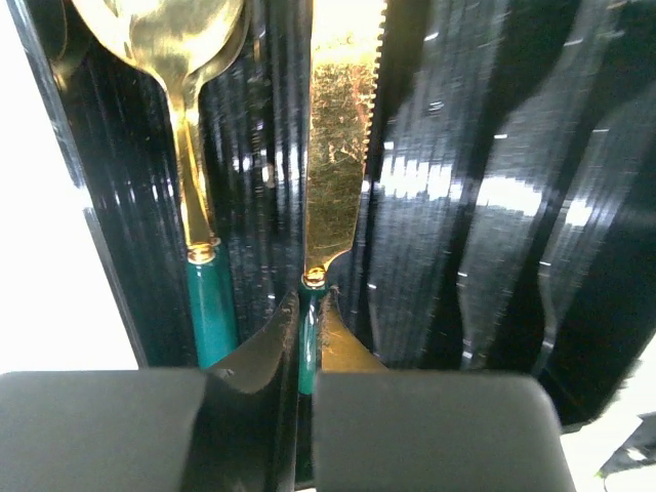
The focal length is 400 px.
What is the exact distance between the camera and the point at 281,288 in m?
0.168

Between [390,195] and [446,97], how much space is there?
0.134 ft

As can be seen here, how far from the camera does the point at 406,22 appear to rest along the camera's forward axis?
12.6 cm

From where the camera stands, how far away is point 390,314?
0.658 ft

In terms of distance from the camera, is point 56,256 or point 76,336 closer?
point 56,256

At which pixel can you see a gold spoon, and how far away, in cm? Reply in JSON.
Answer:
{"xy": [194, 123], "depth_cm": 11.7}

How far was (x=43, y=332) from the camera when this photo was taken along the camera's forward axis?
0.559 feet

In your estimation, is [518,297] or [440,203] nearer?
[440,203]

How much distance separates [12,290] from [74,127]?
0.351ft

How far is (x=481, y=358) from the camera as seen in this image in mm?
239

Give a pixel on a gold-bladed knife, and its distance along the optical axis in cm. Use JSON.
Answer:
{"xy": [338, 155], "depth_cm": 11.1}

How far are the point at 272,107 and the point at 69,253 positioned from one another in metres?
0.097

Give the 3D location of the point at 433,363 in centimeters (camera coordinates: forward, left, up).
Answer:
(23.0, -6.0, -6.5)

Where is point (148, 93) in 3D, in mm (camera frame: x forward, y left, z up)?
(120, 54, 47)

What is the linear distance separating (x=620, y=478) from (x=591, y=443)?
12.1 centimetres

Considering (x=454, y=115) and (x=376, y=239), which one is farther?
(x=376, y=239)

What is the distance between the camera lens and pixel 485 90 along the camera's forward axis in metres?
0.144

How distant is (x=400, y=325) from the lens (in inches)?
8.15

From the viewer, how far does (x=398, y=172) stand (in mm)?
155
